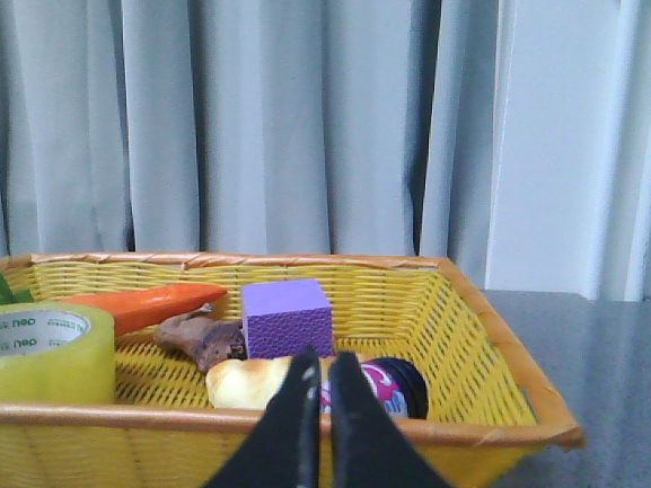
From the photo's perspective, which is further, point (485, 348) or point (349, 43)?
point (349, 43)

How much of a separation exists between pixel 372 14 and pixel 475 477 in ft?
1.717

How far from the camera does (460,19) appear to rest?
60.3 centimetres

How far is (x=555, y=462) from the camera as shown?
0.323 m

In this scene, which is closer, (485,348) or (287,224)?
(485,348)

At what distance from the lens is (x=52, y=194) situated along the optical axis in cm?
63.9

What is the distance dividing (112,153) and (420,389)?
48.4 centimetres

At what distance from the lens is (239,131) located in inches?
25.46

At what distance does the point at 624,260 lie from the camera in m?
0.637

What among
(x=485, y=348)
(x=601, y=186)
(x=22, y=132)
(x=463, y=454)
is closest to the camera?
(x=463, y=454)

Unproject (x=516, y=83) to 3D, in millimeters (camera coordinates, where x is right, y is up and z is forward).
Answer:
(211, 178, 618)

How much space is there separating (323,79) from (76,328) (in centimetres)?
39.9

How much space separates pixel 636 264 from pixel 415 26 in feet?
1.189

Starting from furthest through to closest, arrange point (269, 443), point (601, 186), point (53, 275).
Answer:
point (601, 186) > point (53, 275) > point (269, 443)

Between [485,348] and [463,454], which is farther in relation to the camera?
[485,348]

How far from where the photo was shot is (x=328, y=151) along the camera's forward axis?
0.665 meters

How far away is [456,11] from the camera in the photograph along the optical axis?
1.965 feet

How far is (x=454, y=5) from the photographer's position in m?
0.598

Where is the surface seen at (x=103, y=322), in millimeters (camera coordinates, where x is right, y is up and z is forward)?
(-148, -52, 367)

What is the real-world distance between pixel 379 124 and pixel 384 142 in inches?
0.84

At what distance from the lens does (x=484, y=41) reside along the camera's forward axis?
629 mm

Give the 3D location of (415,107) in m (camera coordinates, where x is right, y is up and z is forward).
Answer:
(0.104, 0.158, 0.639)

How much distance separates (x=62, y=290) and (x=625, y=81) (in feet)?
1.961
